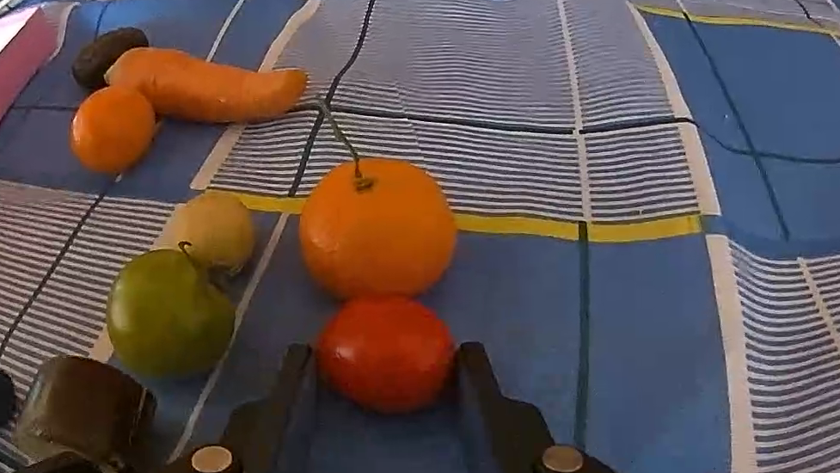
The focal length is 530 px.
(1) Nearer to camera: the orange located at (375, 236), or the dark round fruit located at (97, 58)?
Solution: the orange
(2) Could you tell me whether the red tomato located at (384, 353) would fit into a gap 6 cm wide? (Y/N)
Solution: Y
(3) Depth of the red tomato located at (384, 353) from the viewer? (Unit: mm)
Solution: It's 109 mm away.
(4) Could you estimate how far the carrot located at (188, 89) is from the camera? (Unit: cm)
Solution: 19.7 cm or so.
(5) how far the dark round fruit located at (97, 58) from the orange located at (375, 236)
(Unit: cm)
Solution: approx 19.4 cm
